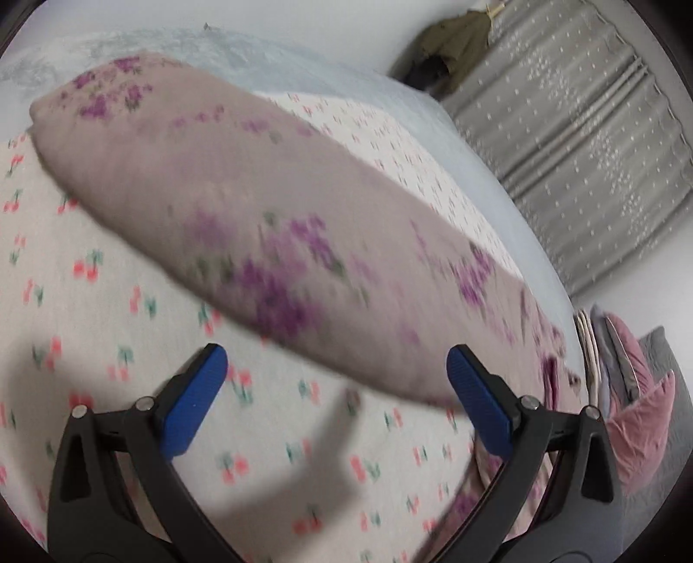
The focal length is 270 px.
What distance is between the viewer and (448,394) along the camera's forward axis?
136 millimetres

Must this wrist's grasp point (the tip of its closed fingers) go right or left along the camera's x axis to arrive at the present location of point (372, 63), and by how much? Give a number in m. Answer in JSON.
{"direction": "right", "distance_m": 0.244}

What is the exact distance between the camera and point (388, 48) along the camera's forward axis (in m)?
1.238

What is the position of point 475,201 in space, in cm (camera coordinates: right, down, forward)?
(29.4, -15.3, 49.0)

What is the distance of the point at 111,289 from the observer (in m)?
0.075

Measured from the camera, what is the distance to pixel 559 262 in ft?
5.407

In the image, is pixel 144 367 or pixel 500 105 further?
pixel 500 105

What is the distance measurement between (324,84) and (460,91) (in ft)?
6.184

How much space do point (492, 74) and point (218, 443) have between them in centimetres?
230.5

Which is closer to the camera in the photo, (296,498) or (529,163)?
(296,498)

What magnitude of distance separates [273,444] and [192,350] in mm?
48

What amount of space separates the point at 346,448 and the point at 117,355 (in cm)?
10.0

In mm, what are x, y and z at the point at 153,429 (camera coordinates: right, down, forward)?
(-48, 41, 49)

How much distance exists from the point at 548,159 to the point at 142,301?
7.472 ft

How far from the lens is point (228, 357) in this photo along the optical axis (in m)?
0.094

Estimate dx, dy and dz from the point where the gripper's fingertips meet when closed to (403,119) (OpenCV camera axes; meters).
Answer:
(0.145, -0.367, 0.358)

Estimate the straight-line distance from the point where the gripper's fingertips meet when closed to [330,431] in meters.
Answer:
0.045

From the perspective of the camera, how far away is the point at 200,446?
70 millimetres

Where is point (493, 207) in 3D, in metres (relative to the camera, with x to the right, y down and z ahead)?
(0.409, -0.174, 0.587)

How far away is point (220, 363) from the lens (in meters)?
0.087

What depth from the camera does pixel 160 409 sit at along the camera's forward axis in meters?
0.055

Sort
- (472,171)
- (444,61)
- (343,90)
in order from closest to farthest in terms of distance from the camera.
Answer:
(343,90) < (472,171) < (444,61)

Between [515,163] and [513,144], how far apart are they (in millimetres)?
147

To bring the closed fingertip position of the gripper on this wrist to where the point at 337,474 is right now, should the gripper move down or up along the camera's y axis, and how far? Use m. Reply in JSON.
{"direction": "down", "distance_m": 0.051}

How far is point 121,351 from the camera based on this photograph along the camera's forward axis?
0.224 feet

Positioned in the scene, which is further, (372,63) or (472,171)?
(372,63)

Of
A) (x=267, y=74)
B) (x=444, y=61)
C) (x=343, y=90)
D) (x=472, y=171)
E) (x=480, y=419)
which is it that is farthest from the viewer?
(x=444, y=61)
